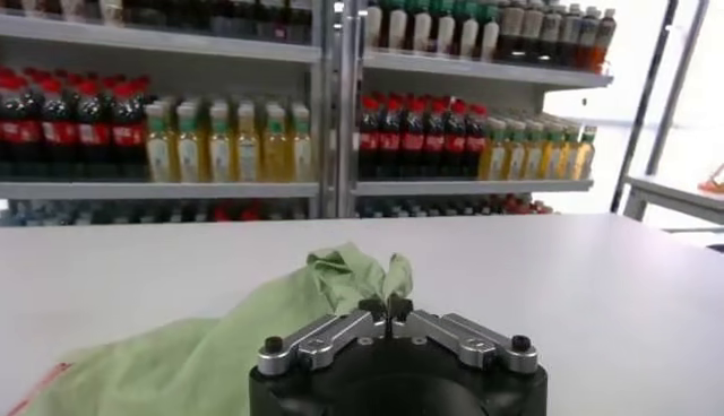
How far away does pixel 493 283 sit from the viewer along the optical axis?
44.8 centimetres

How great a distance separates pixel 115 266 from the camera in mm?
412

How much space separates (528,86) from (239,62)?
1141 millimetres

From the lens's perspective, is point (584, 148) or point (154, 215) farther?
point (584, 148)

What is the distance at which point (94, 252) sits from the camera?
1.423 feet

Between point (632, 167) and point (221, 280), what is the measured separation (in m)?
2.487

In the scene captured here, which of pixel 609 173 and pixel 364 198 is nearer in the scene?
pixel 364 198

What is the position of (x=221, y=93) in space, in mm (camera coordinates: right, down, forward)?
(-460, -393, 1214)

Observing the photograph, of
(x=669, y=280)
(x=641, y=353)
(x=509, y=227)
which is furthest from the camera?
(x=509, y=227)

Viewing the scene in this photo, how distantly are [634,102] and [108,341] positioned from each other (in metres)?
2.505

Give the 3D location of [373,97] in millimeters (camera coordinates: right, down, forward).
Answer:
(40, -392, 1262)

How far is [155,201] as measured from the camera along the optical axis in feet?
3.852

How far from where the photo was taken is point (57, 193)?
2.894ft

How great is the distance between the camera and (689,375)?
1.065 ft

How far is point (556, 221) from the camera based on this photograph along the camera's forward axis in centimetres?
68.0

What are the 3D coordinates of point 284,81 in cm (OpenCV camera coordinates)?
(-26.6, -45.2, 127.9)

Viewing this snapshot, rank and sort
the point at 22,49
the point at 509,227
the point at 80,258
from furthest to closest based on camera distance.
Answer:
the point at 22,49 > the point at 509,227 > the point at 80,258

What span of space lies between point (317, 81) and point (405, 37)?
388mm

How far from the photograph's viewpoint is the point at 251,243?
1.618ft

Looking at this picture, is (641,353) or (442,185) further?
(442,185)

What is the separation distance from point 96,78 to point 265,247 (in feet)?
2.923

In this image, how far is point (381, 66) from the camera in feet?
3.351

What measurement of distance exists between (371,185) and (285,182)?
0.244 meters
